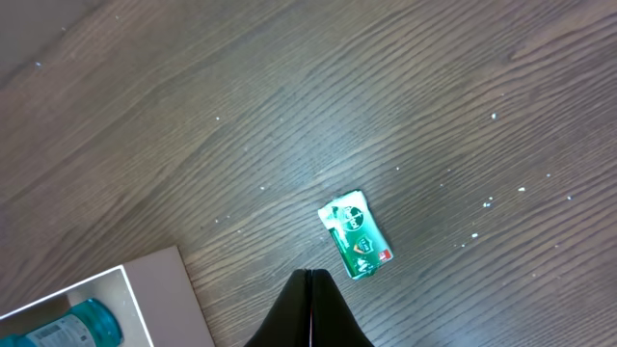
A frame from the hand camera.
If the camera image were flipped horizontally, on which side of the green packet at column 345, row 216 would the bottle at column 87, row 328 appear, left or right?
Answer:
right
If the picture were mirrored horizontally, on which side of the green packet at column 345, row 216 would the bottle at column 87, row 328 show up, left or right?
Answer:
right
